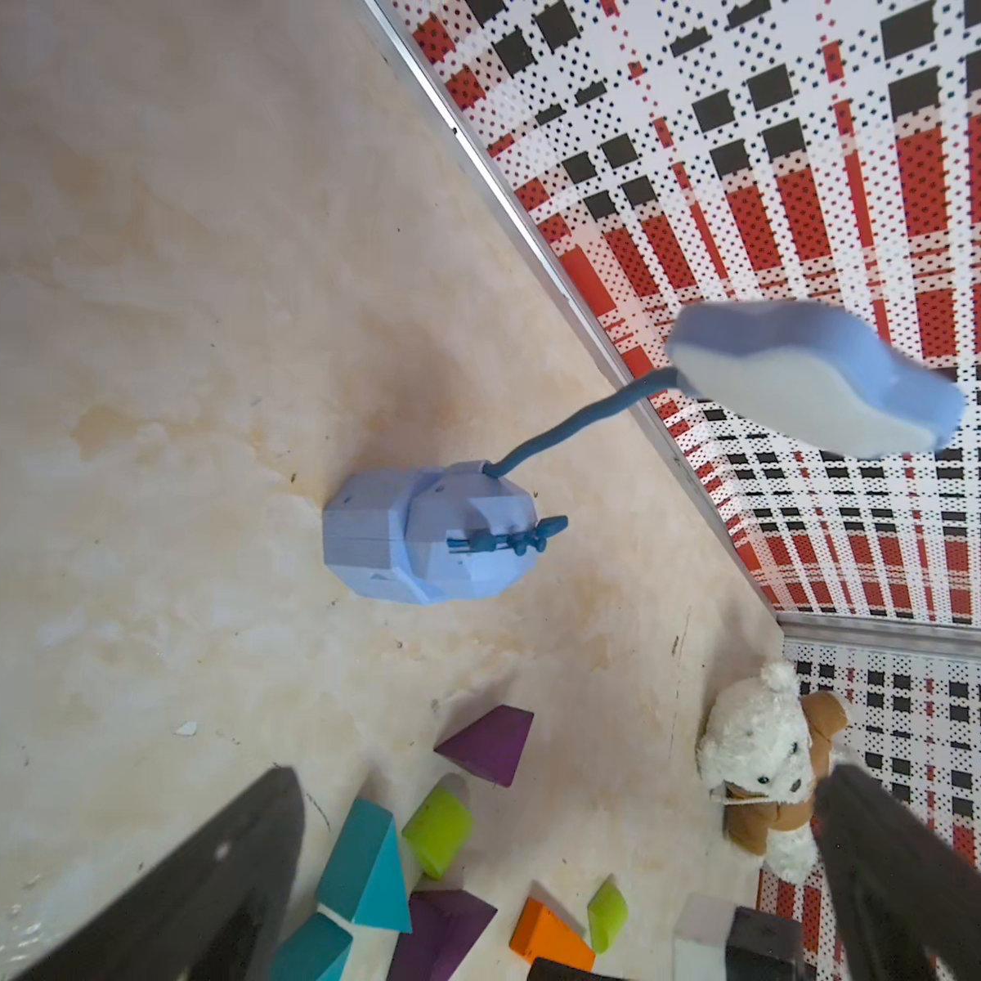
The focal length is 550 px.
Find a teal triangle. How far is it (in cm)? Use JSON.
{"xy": [383, 904], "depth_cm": 25.0}
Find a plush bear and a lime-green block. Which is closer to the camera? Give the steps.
Plush bear: at (765, 747), depth ≈ 57.1 cm
Lime-green block: at (438, 829), depth ≈ 29.8 cm
Compare the depths: 29.8 < 57.1
Answer: lime-green block
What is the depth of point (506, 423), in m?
0.370
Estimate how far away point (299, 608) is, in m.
0.253
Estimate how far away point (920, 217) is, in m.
0.351
